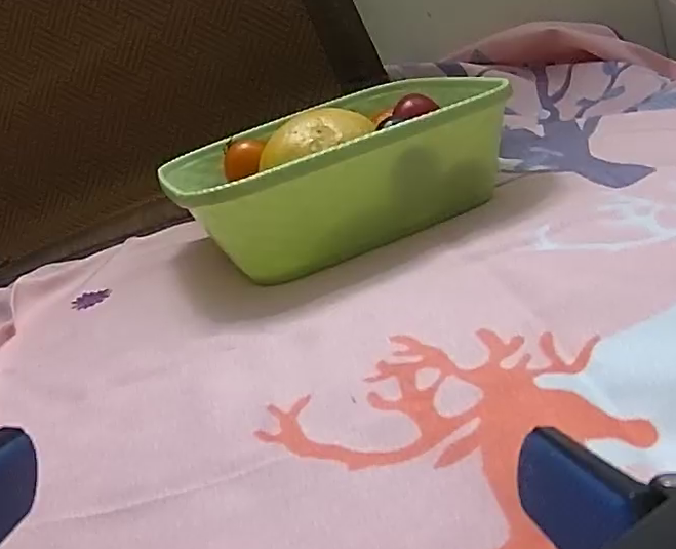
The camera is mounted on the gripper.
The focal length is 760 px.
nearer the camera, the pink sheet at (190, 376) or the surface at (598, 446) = surface at (598, 446)
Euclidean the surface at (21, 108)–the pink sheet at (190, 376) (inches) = 15.2
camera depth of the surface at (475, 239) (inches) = 12.9
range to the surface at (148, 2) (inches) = 21.9
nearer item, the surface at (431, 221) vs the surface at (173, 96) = surface at (431, 221)
